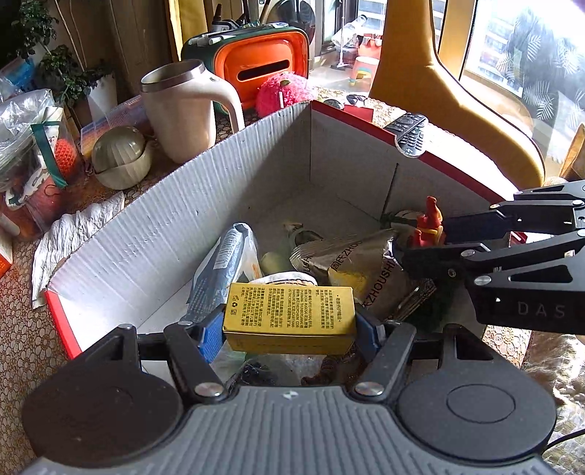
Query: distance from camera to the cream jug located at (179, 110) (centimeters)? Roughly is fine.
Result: 29 centimeters.
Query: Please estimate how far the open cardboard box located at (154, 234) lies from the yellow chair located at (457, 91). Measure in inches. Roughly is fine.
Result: Just about 33 inches.
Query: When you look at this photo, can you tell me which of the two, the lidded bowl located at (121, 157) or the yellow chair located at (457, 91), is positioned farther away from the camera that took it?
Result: The yellow chair, I'd say.
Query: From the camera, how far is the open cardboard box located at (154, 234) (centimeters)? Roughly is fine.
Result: About 19 centimeters.
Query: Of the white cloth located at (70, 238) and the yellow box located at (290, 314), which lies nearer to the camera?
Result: Pretty sure it's the yellow box.
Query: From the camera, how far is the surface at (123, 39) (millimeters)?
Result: I'd estimate 977 millimeters.
